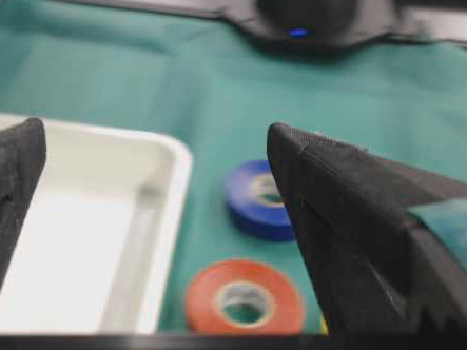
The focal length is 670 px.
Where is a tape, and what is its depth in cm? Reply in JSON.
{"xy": [235, 296], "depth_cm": 45.4}
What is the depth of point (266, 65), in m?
0.72
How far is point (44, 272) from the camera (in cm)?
48.4
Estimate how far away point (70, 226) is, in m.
0.52
